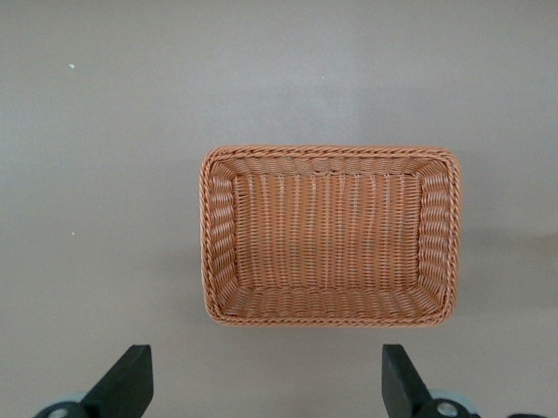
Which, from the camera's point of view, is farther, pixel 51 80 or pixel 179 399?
pixel 179 399

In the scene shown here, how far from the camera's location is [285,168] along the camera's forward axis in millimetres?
547

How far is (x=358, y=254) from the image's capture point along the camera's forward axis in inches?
22.68

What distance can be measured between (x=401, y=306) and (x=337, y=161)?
0.738ft

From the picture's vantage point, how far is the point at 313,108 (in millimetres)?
560

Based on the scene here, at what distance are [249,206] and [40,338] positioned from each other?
38.9 cm

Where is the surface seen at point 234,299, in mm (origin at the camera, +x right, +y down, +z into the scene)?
(-63, 131, 566)

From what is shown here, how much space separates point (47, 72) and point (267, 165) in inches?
13.79

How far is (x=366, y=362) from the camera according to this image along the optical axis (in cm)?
59.7

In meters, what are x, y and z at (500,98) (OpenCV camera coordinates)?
(0.320, -0.159, 0.546)

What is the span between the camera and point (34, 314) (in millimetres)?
613

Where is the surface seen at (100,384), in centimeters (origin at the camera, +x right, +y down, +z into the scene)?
(-5.5, 5.4, 12.2)

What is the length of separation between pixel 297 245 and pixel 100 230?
11.70 inches

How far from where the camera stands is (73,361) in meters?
0.618

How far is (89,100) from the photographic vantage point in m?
0.573

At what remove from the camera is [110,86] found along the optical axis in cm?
57.0

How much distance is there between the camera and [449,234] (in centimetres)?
50.9

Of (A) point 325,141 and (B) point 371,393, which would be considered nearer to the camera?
(A) point 325,141

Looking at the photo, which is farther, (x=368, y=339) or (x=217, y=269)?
(x=368, y=339)

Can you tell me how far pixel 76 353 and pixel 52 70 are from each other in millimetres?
429

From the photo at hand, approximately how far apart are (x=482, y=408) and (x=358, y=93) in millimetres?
522
